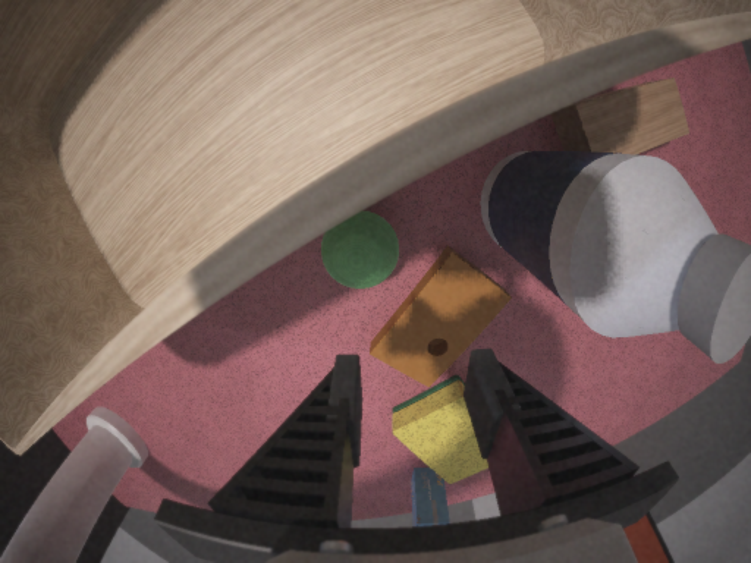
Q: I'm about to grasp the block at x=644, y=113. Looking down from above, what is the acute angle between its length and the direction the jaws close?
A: 24°.
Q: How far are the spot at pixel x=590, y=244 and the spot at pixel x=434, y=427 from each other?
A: 0.17 m.
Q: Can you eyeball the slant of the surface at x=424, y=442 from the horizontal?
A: 0°.
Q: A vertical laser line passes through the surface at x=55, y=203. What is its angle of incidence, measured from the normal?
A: 90°.
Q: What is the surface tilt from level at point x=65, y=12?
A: 90°.
